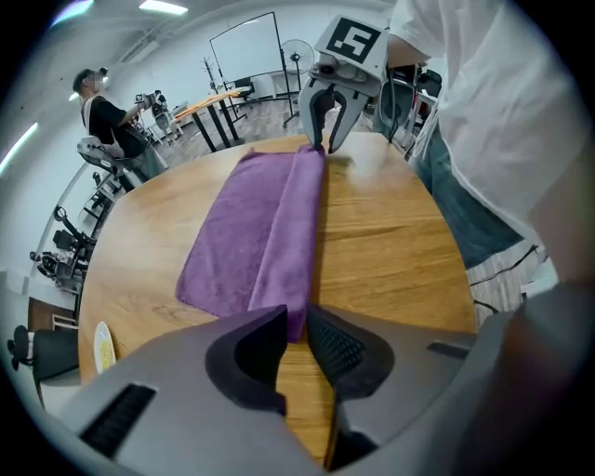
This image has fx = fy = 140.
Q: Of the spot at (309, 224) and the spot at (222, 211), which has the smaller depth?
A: spot at (309, 224)
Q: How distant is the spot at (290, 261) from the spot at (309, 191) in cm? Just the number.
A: 9.7
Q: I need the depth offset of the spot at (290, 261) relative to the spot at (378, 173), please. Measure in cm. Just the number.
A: -6.5
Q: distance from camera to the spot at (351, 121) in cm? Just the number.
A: 16.0
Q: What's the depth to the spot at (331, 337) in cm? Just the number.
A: 6.9
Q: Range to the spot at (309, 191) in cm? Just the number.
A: 17.7
